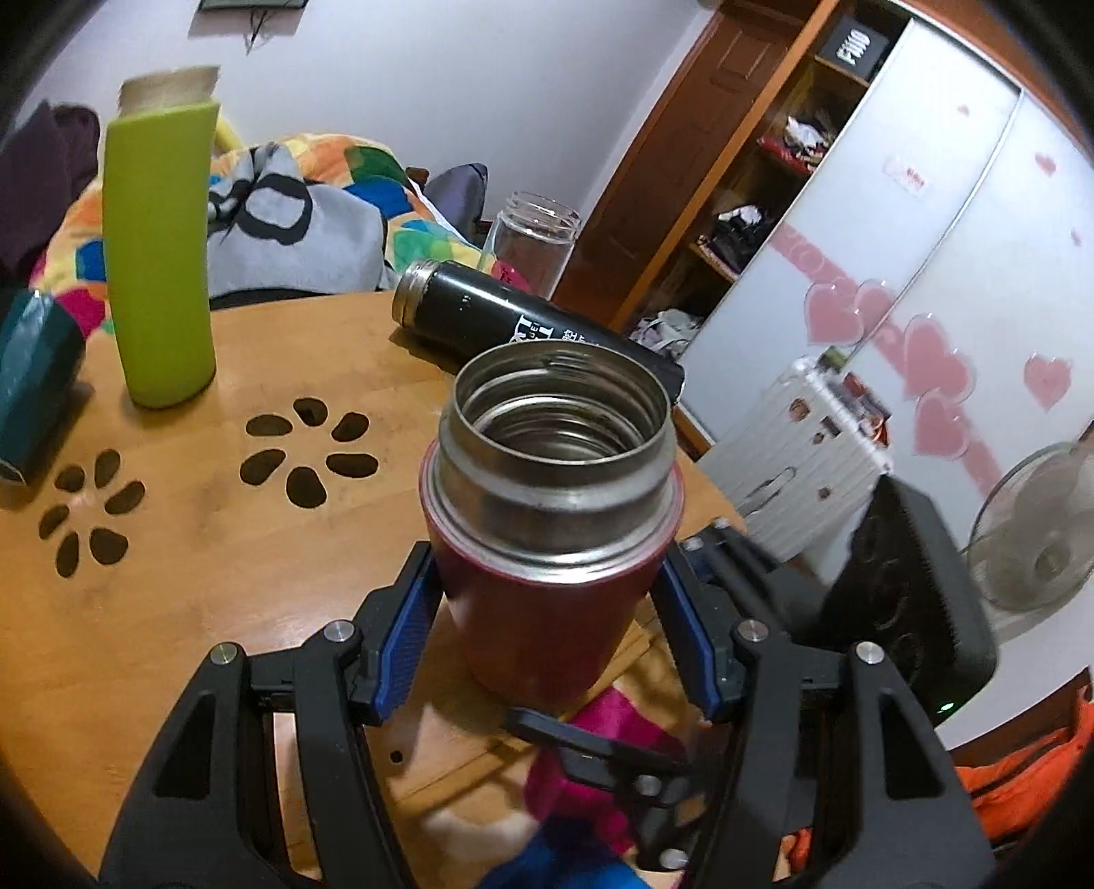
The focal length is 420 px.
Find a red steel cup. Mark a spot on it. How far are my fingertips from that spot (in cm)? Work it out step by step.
Where the fingertips would meet: at (547, 551), depth ≈ 13.1 cm
Red steel cup: at (552, 485), depth ≈ 6.9 cm
Forward = object depth - fingertip depth = 6.9 - 13.1 = -6.2 cm
Right of the fingertips ≈ 0.1 cm
Down from the fingertips ≈ -2.8 cm
Straight-line distance = √(forward² + right² + down²) = √((-6.2)² + 0.1² + (-2.8)²) = 6.8 cm
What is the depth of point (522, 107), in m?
1.53
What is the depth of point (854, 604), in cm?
12.0
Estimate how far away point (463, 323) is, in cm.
26.5
